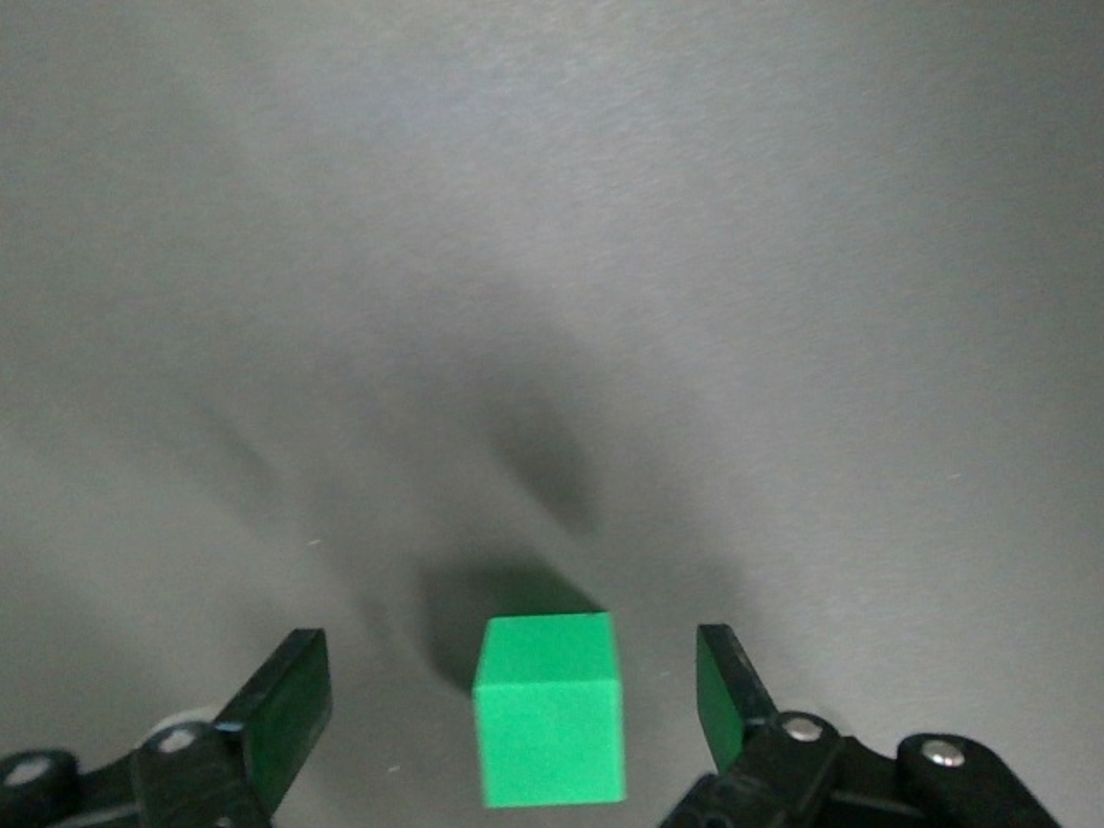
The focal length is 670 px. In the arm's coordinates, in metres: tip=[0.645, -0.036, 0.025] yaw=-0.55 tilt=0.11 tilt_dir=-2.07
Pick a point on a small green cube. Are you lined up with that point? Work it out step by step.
Small green cube: at (549, 709)
Where the gripper would land: (515, 674)
Offset right in the image: about 0.008 m
Offset up in the image: about -0.004 m
Image right, in the arm's axes = (cos(yaw), sin(yaw)) = (cos(-0.55), sin(-0.55)) = (0.853, -0.523)
Image up, in the arm's axes = (-sin(yaw), cos(yaw)) = (0.523, 0.853)
Move = offset right * image right + offset up * image up = 0.008 * (0.853, -0.523) + (-0.004) * (0.523, 0.853) = (0.005, -0.008) m
Target = tip + move = (0.645, -0.036) + (0.005, -0.008) = (0.650, -0.044) m
Distance to move = sqrt(0.005^2 + (-0.008)^2) = 0.009 m
Lined up (within 0.02 m)? 0.009 < 0.02, so yes
